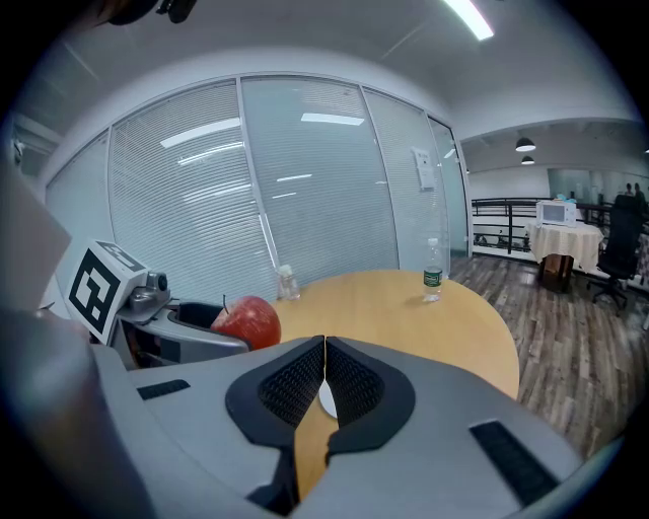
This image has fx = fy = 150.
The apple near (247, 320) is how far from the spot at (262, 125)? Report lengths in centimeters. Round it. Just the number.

119

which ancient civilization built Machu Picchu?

The Inca

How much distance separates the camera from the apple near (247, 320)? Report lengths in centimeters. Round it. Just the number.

13

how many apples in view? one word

One

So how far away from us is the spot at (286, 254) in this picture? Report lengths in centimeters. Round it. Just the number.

99

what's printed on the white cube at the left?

Black and white square marker patterns

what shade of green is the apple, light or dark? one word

Red

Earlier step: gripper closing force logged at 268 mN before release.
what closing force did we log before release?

The logged closing force was 268 mN.

